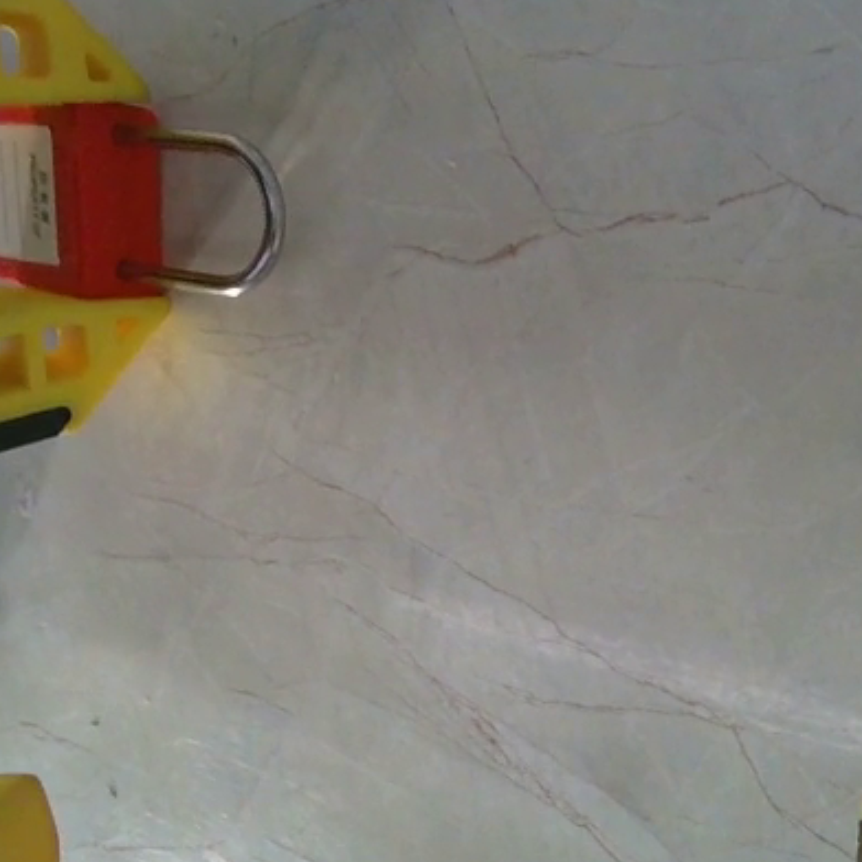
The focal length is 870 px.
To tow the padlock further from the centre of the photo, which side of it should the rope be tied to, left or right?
left
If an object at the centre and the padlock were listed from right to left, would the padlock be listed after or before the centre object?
after
